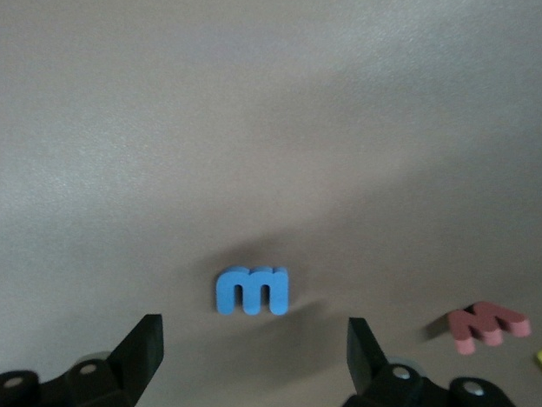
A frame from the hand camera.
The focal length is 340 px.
I'm checking: the surface at [434, 247] further than 30 centimeters from the camera?
A: No
B: Yes

A

Okay, the surface at [415, 382] versus the surface at [17, 30]: which one's closer to the camera?
A: the surface at [415, 382]
B: the surface at [17, 30]

A

Compute the depth of the surface at [16, 148] in camera coordinates.
A: 16.2 centimeters
B: 26.2 centimeters

A

Could you estimate how far the surface at [475, 68] is from the camera?
A: 15.5 centimeters
B: 23.5 centimeters

A

distance camera the surface at [325, 180]
A: 16.5 centimeters
B: 34.6 centimeters

A

From where this photo was taken, how far away is the surface at [16, 39]?
A: 15.3 centimeters
B: 23.5 centimeters

A

